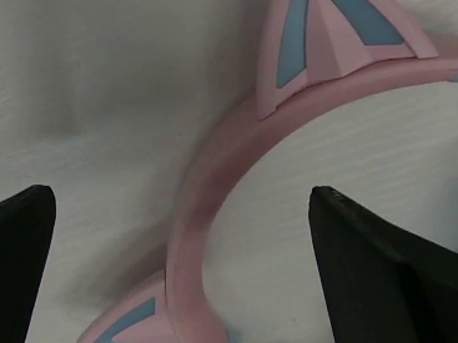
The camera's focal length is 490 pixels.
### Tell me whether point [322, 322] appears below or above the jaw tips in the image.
below

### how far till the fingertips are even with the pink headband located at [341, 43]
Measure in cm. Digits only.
2.6

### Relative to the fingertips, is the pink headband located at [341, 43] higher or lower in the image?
higher

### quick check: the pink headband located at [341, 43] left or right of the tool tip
right

